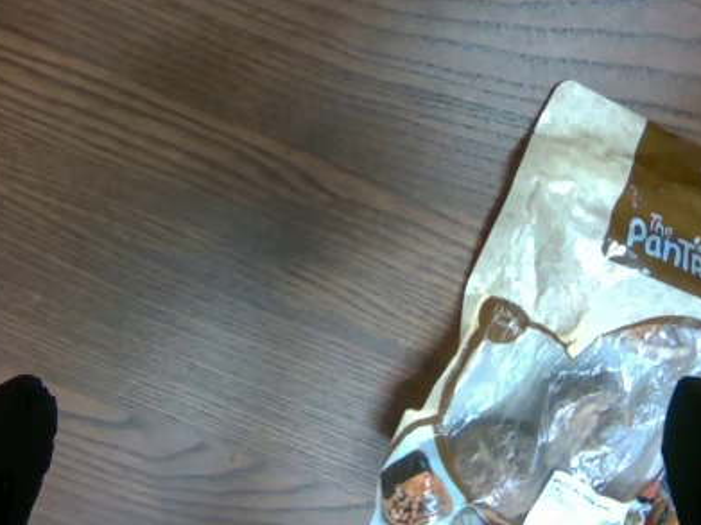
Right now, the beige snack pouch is 19.8 centimetres from the gripper tips.
